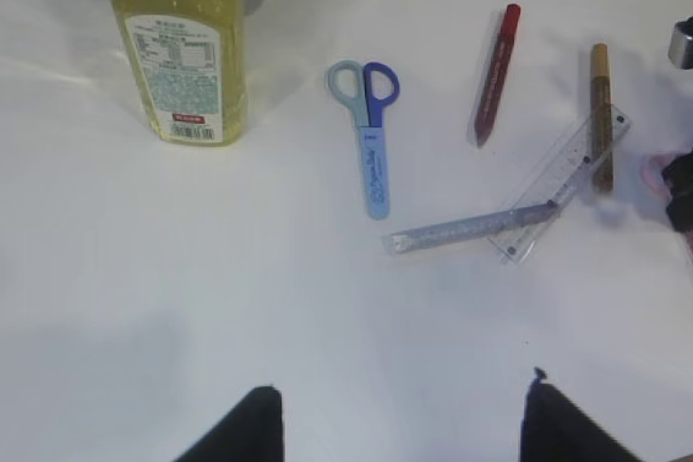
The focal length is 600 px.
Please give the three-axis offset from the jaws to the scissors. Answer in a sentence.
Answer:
Shift 0.024 m to the left, 0.026 m up and 0.348 m forward.
